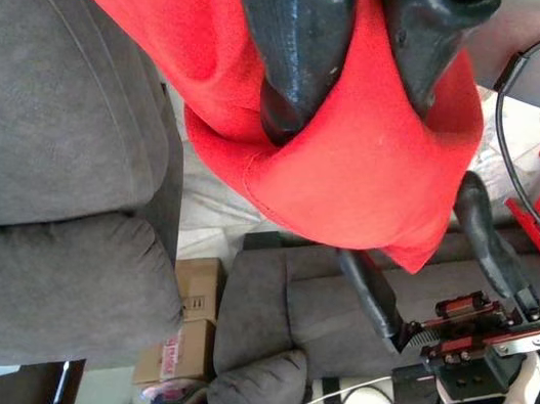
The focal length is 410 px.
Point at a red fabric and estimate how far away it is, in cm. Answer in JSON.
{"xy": [368, 179], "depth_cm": 7.2}
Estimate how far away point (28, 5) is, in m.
0.43
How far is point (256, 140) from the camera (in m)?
0.09
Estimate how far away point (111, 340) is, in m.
0.67
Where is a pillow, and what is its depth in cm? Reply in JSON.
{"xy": [277, 378], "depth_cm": 110.5}
